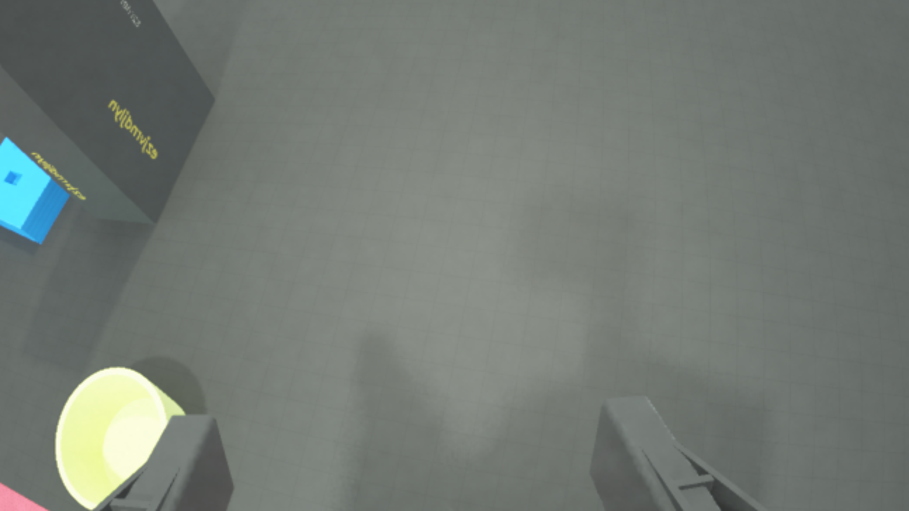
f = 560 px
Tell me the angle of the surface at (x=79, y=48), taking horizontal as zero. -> roughly 90°
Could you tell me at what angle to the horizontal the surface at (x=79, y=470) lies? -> roughly 82°
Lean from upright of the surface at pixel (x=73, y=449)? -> roughly 8°
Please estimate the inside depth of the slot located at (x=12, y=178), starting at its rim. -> roughly 0.7 centimeters
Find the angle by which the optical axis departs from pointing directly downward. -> roughly 28°
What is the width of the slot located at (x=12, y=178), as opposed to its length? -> roughly 0.8 centimeters
